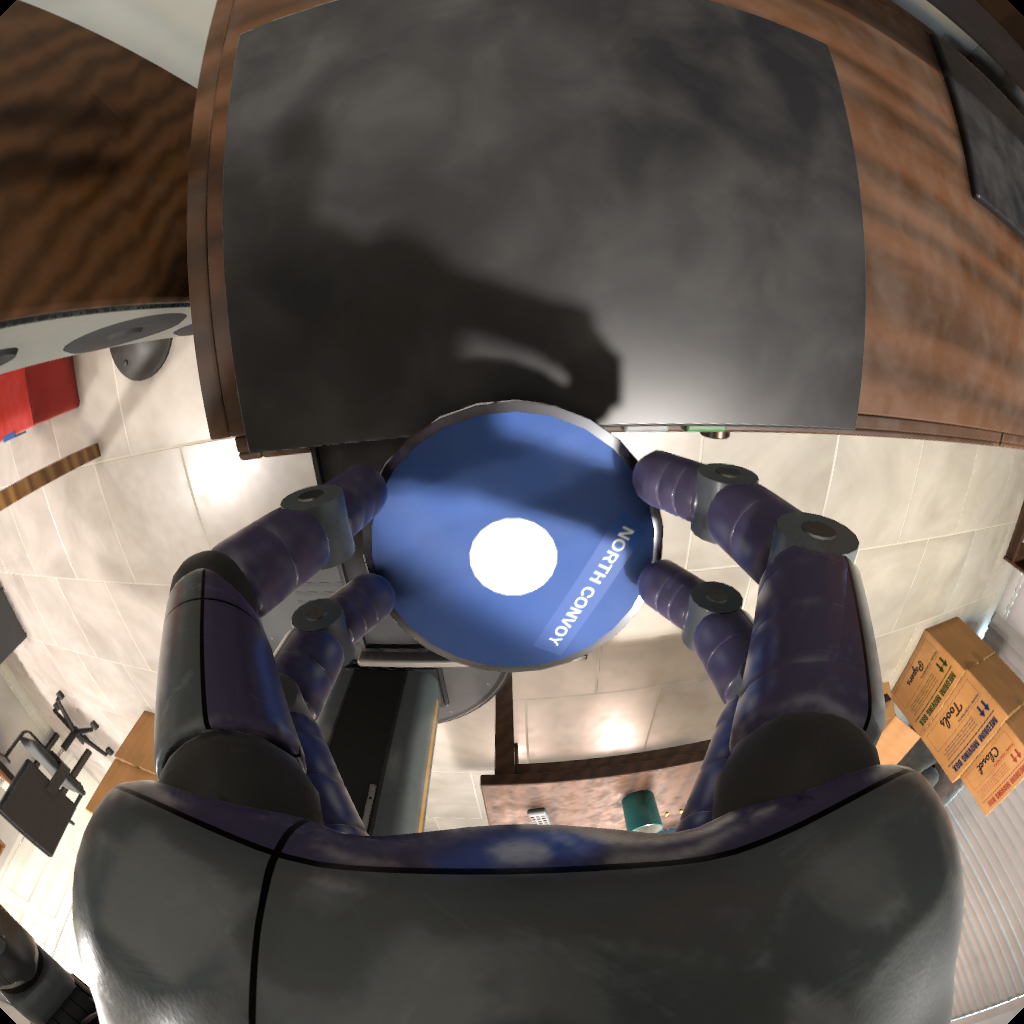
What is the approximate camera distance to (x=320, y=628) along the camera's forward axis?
128mm

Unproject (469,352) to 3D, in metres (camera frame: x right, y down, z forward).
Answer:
(-0.017, -0.065, 0.168)

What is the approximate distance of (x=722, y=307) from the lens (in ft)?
0.521

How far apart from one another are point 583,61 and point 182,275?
1.382 feet

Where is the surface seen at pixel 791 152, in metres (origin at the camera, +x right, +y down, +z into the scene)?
(0.134, -0.173, 0.123)

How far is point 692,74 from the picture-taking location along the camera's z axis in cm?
10.9

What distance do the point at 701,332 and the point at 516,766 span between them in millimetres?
941

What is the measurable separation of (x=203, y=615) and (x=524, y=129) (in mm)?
196

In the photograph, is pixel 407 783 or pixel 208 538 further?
pixel 208 538

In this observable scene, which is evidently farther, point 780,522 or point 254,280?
point 254,280

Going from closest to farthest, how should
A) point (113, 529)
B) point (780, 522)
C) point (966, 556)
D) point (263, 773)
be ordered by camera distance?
point (263, 773), point (780, 522), point (113, 529), point (966, 556)

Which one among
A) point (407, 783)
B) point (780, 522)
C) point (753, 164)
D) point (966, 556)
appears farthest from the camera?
point (966, 556)

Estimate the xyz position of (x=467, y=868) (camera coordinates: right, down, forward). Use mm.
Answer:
(-3, 27, 24)

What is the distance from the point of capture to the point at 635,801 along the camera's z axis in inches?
30.29

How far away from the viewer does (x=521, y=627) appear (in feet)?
0.580

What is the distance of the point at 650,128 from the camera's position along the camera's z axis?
0.410 ft

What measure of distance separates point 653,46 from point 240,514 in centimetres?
120.8

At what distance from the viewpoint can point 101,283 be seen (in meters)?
0.200

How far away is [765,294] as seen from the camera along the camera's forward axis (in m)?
0.155

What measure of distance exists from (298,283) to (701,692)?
5.066 ft

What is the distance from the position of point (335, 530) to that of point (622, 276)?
14.5 cm

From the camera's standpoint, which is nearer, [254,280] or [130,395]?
[254,280]

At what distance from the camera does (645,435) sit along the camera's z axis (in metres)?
0.931
